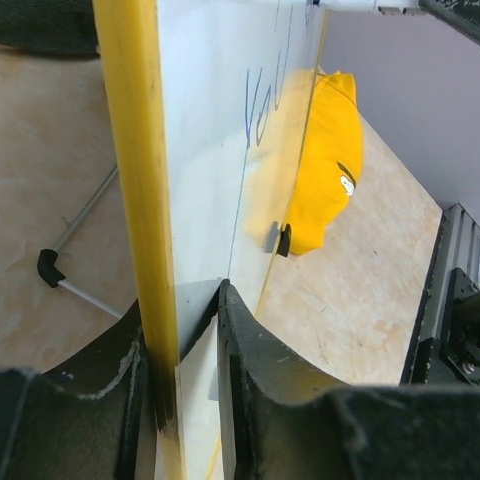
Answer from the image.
Teleop check — nudging the hand 20 cm forward, would it still be short of the yellow cloth located at (x=332, y=150)? True or false? -> true
how far to the whiteboard located at (x=238, y=45) from the fingertips
I need it in cm. Tell me briefly. -> Measured from the fingertips, the whiteboard located at (x=238, y=45) is 8.3 cm away.
Is the yellow cloth located at (x=332, y=150) rightward of where the gripper currently is? True or false? -> true
